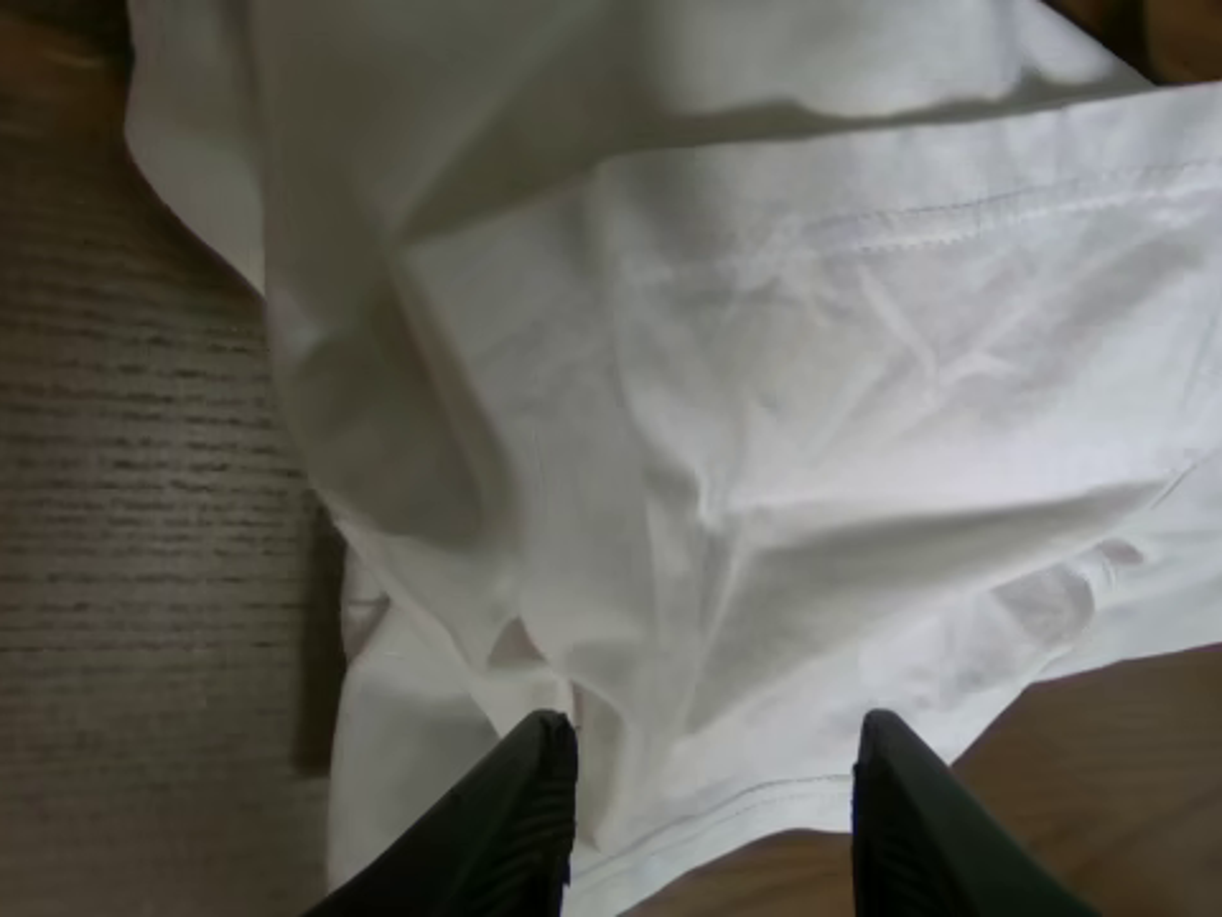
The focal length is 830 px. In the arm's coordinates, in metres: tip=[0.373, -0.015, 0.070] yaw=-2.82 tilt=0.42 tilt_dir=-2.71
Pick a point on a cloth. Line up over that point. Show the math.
Cloth: pixel (823, 332)
Where the gripper would land: (530, 476)
Error right in the image ≈ 0.055 m
Error up in the image ≈ 0.027 m
Image right, in the arm's axes = (cos(yaw), sin(yaw)) = (cos(-2.82), sin(-2.82)) = (-0.949, -0.316)
Image up, in the arm's axes = (-sin(yaw), cos(yaw)) = (0.316, -0.949)
Move = error right × image right + error up × image up = 0.055 × (-0.949, -0.316) + 0.027 × (0.316, -0.949) = (-0.044, -0.043) m
Goal = tip + move = (0.373, -0.015) + (-0.044, -0.043) = (0.329, -0.058) m
Distance to move = √((-0.044)² + (-0.043)²) = 0.062 m
Lined up before moving (within 0.02 m)? 0.062 ≥ 0.02, so no
